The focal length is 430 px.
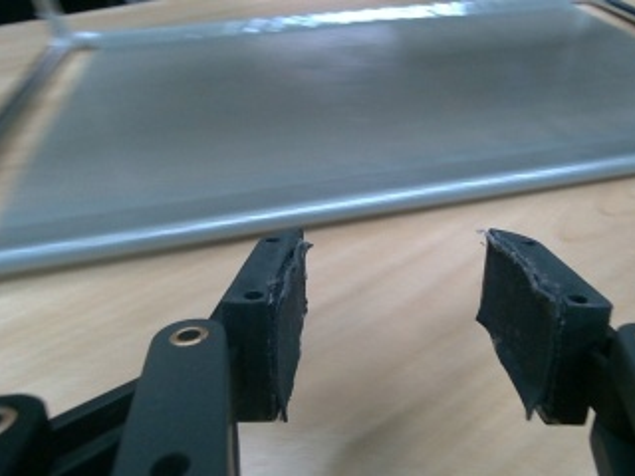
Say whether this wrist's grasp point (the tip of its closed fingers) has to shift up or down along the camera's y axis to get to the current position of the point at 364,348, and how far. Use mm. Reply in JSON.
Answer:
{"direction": "down", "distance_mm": 31}

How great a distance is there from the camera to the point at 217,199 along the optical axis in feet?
0.70

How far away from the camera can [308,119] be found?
0.874 feet

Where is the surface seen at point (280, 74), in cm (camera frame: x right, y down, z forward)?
(-2.6, -12.0, 31.9)

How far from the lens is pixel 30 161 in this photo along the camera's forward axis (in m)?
0.25

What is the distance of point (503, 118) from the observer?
25.5cm

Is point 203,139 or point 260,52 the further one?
point 260,52

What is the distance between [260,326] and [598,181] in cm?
20.4

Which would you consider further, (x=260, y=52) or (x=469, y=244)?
(x=260, y=52)

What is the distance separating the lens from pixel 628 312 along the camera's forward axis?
0.15 meters

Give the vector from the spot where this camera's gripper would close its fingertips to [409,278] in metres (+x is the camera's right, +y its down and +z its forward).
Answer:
(0.018, 0.009, 0.057)

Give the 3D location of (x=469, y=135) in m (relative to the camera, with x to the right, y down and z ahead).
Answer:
(0.088, -0.059, 0.242)

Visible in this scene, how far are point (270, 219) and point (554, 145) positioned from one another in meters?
0.16

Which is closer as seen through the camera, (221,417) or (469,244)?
(221,417)

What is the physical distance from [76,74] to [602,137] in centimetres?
36.6

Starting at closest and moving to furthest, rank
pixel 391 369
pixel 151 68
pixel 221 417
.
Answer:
pixel 221 417 → pixel 391 369 → pixel 151 68

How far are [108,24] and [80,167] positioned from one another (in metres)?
0.25

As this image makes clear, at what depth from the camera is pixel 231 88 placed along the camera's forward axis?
30.5cm

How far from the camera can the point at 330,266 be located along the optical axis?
17.7 centimetres

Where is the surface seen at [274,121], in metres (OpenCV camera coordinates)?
(-0.026, -0.071, 0.268)

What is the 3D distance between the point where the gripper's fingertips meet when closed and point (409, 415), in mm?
51

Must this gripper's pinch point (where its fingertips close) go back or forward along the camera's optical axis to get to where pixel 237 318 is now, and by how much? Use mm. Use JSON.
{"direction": "back", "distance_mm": 38}

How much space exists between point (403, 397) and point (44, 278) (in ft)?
0.50

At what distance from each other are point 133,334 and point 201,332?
10.3 cm

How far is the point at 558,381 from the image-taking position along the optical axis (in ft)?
0.23

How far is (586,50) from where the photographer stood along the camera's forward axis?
32.0cm

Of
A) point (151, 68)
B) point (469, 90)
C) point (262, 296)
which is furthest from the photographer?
point (151, 68)
